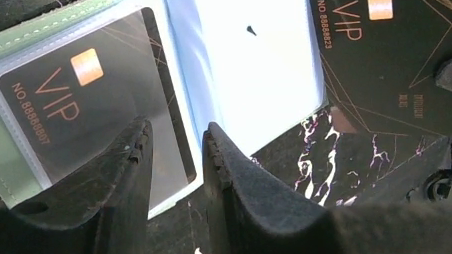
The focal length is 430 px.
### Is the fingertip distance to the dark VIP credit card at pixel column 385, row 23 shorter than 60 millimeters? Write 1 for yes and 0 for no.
0

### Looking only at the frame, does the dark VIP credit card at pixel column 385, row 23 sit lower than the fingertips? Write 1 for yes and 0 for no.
0

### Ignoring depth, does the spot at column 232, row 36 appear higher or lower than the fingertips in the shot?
higher

